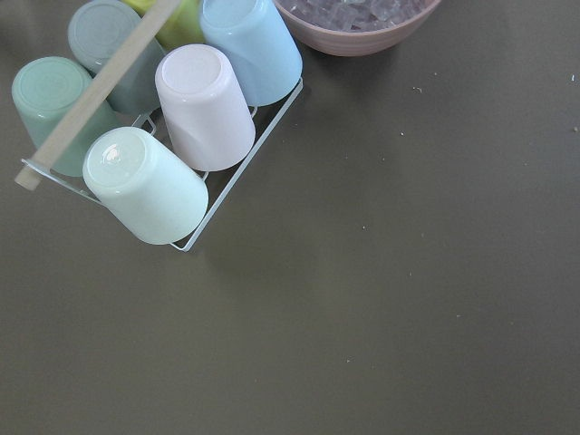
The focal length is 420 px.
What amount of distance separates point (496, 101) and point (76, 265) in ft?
1.614

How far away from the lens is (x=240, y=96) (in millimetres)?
343

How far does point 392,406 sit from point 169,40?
1.329ft

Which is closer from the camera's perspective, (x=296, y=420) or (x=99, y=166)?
(x=99, y=166)

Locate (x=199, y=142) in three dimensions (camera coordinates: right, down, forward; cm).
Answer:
(-7.4, -6.3, 34.4)

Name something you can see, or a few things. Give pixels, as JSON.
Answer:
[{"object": "cup rack", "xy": [163, 136]}]

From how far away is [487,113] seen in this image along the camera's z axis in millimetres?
459

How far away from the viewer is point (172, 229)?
0.348 meters

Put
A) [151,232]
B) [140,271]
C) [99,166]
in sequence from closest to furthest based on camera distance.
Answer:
[99,166] → [151,232] → [140,271]

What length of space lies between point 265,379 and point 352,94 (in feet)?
1.049

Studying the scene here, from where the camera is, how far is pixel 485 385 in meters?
0.407

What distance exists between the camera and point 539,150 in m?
0.447

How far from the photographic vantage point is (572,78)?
46.0 centimetres

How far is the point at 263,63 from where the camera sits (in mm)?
345

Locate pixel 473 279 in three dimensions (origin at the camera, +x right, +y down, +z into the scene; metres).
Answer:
(0.185, 0.060, 0.427)

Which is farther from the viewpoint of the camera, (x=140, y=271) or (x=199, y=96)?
(x=140, y=271)

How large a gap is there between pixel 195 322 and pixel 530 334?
336 millimetres

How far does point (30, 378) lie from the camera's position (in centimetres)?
43.9
